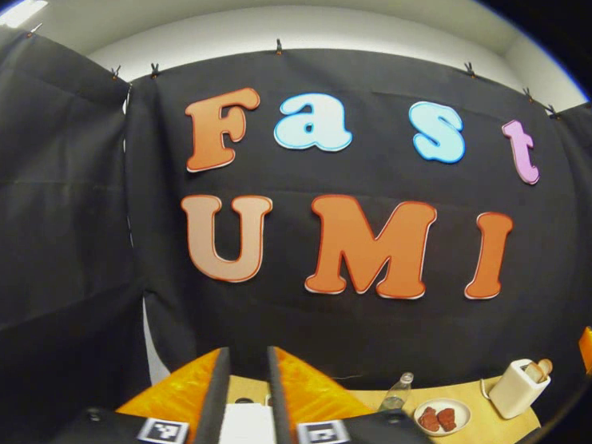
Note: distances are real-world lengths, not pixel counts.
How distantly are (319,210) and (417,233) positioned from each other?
11.59 inches

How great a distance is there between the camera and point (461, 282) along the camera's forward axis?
2.097 feet

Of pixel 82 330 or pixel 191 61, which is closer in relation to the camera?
pixel 82 330

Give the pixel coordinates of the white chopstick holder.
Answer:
(518, 390)

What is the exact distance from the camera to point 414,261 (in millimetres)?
669

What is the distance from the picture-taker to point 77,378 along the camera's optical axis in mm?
436

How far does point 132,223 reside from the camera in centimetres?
91.1

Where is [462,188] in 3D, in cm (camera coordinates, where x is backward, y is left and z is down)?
(-65.4, -51.3, -12.6)

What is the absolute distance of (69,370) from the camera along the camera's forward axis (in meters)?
0.414

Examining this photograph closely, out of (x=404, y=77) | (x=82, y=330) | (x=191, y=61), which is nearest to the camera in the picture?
(x=82, y=330)

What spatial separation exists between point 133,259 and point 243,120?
762 millimetres

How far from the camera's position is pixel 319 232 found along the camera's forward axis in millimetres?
735

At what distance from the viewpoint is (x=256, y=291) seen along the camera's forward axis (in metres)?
0.798

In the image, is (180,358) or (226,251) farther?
(180,358)

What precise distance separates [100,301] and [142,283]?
11.07 inches

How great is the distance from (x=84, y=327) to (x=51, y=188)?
511 mm

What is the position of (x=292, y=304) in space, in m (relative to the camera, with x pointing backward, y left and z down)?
(-0.763, 0.004, 0.292)

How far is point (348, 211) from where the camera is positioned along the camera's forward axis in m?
0.714
